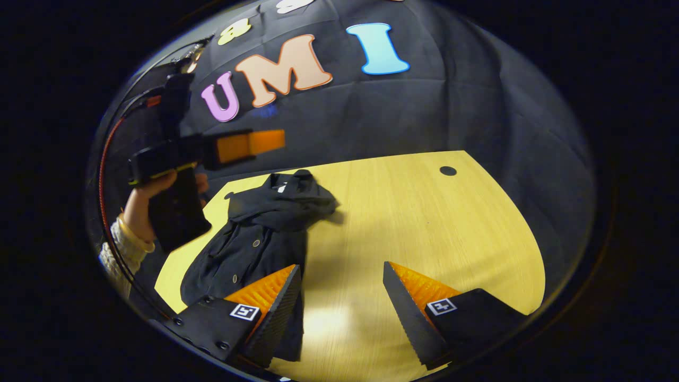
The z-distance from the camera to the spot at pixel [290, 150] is 71.2 centimetres.
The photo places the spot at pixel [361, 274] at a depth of 26.8 centimetres.
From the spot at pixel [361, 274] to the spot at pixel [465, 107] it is 67.1 centimetres.
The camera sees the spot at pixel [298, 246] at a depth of 33.5 centimetres.
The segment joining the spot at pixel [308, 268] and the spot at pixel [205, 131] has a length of 104.4 centimetres.
